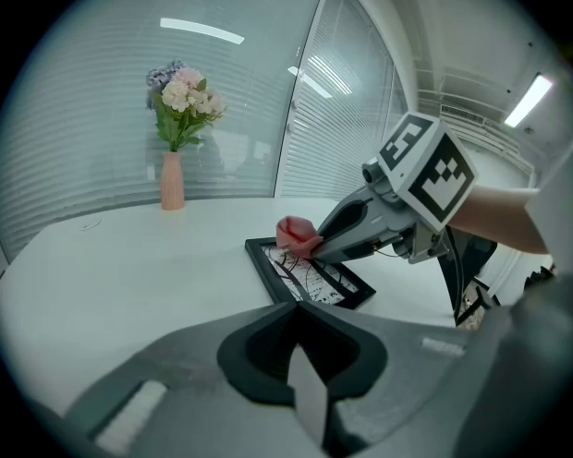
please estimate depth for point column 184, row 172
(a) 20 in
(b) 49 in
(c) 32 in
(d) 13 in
(d) 13 in
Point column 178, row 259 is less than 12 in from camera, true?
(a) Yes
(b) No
(a) Yes
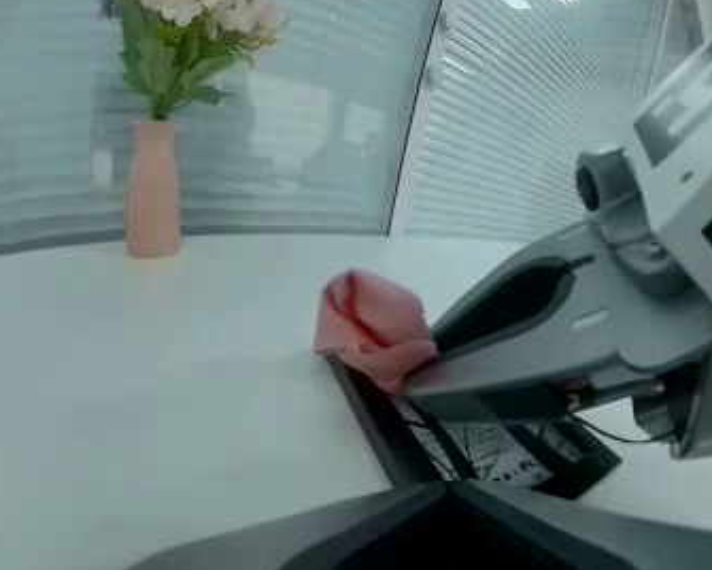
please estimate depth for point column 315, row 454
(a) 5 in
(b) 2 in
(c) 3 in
(a) 5 in
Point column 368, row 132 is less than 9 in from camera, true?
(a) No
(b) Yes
(a) No
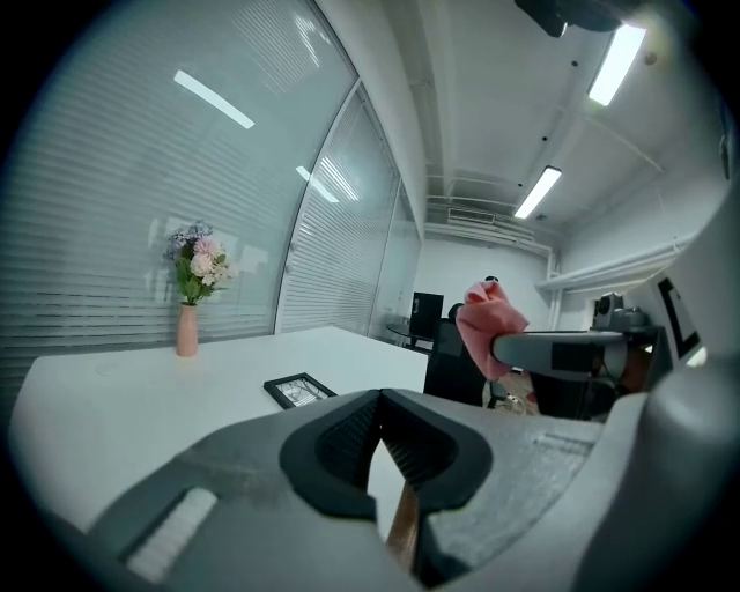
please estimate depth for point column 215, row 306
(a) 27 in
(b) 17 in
(b) 17 in
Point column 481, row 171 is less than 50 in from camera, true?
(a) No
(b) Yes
(a) No
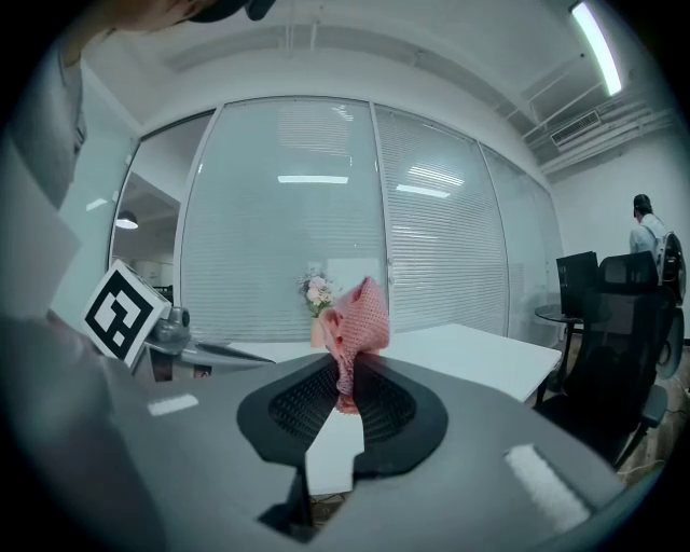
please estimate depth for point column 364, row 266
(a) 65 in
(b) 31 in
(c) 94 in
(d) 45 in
(b) 31 in
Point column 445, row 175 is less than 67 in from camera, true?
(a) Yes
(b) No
(a) Yes
